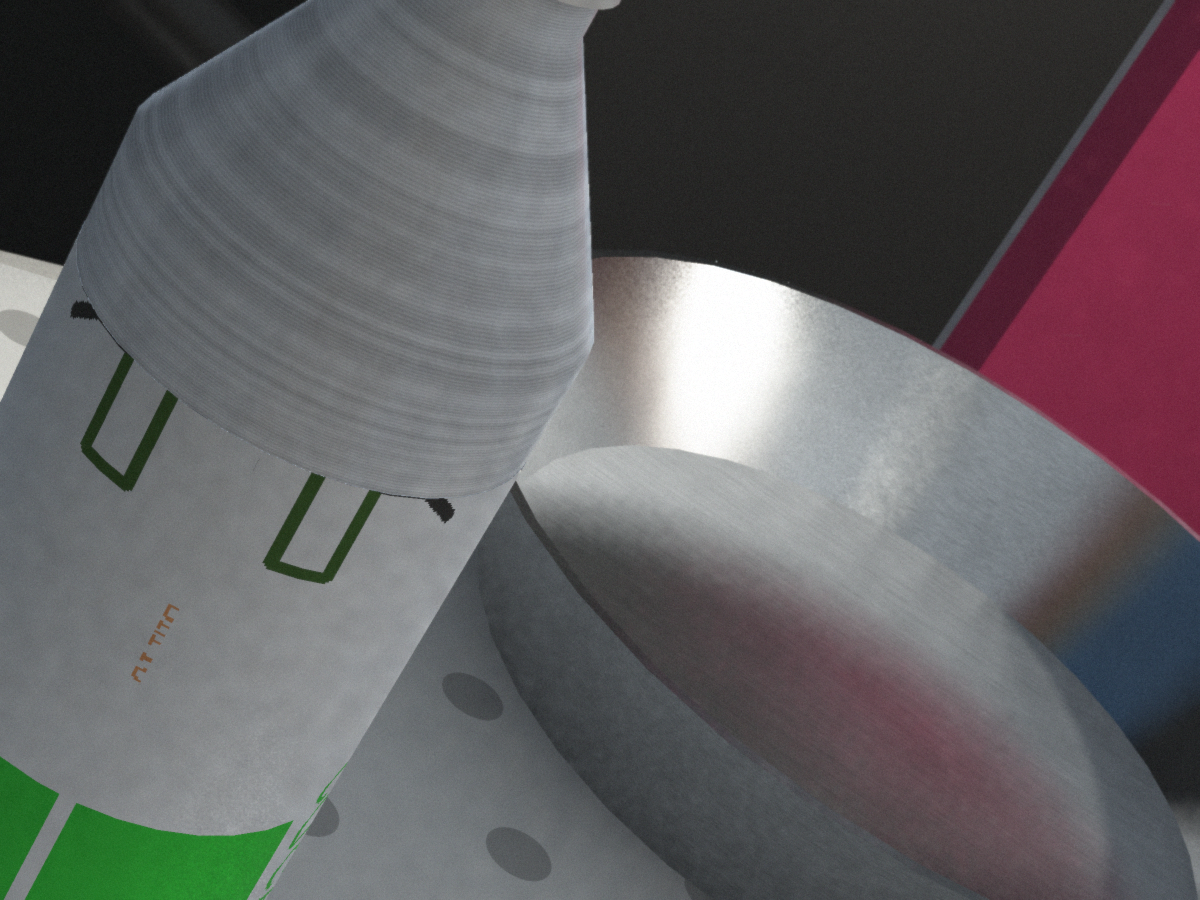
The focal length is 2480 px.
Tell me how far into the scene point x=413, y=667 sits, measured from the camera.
Around 20.0 in
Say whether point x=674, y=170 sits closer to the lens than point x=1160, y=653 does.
No
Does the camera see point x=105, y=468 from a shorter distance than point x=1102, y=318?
Yes
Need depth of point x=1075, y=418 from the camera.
Around 67.8 in
